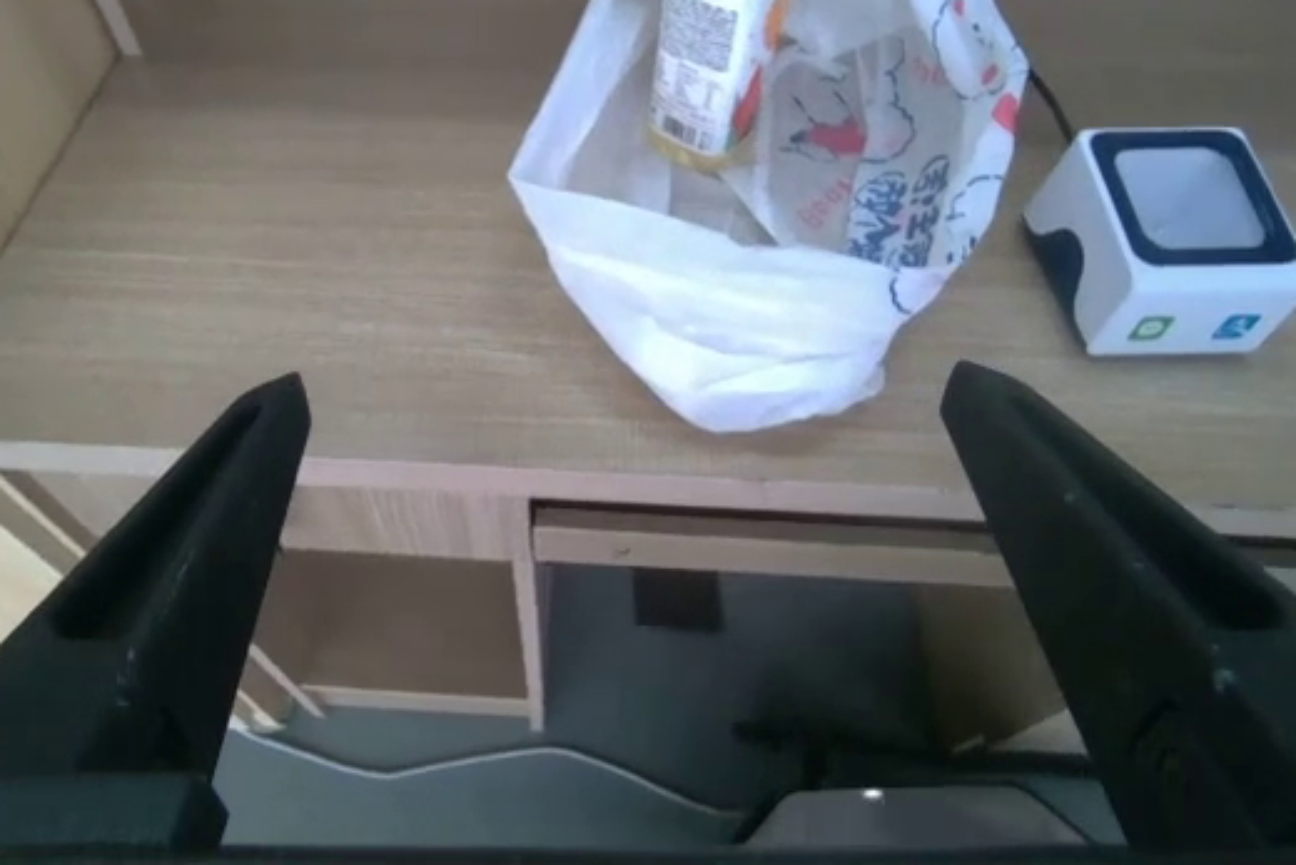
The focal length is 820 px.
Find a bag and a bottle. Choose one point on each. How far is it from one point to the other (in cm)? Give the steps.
Bag: pixel (748, 277), depth ≈ 36.5 cm
Bottle: pixel (691, 105), depth ≈ 48.3 cm
Difference in the image plane ≈ 12.5 cm
Depth difference = 48.3 - 36.5 = 11.8 cm
Straight-line distance = sqrt(difference in the image plane^2 + depth difference^2) = sqrt(12.5^2 + 11.8^2) = 17.2 cm
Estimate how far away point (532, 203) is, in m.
0.394
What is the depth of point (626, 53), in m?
0.464
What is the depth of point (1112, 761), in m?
0.090
